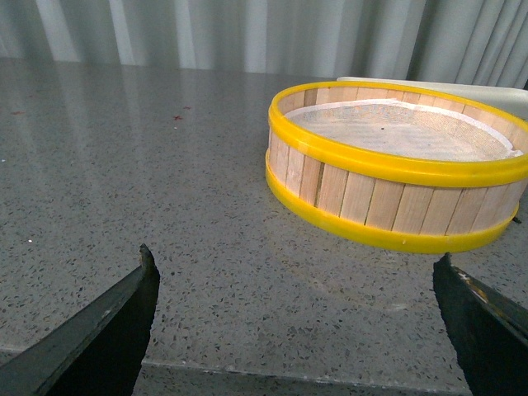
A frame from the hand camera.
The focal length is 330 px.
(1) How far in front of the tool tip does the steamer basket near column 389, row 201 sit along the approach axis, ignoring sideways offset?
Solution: Around 10.6 cm
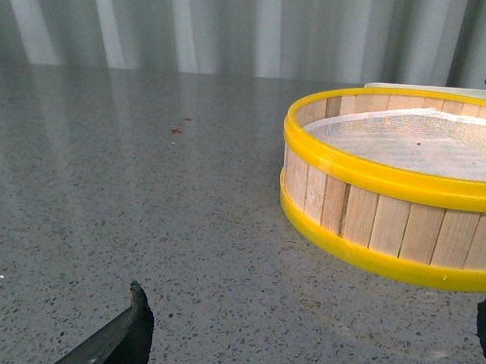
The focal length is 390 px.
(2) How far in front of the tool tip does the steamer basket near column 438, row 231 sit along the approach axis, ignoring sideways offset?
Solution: Around 10.4 cm
